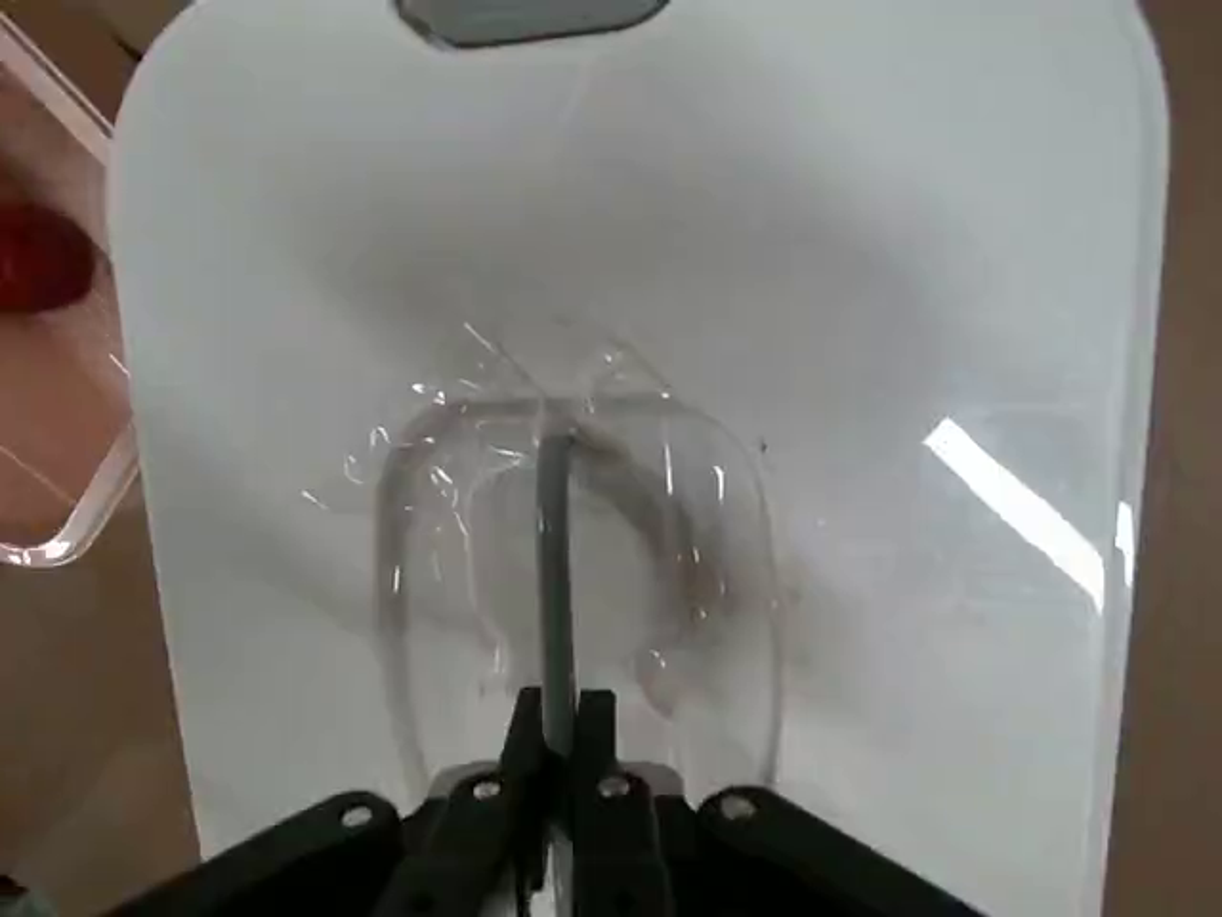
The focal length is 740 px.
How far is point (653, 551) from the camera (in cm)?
17.5
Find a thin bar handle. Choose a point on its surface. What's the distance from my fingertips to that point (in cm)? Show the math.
Where the fingertips would meet: at (573, 720), depth ≈ 15.6 cm
Thin bar handle: at (552, 553), depth ≈ 17.0 cm
Forward = object depth − fingertip depth = 17.0 − 15.6 = 1.4 cm
Right of the fingertips ≈ -0.5 cm
Down from the fingertips ≈ -3.4 cm
Distance = √(forward² + right² + down²) = √(1.4² + (-0.5)² + (-3.4)²) = 3.7 cm
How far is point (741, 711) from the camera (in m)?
0.18
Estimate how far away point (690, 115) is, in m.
0.15
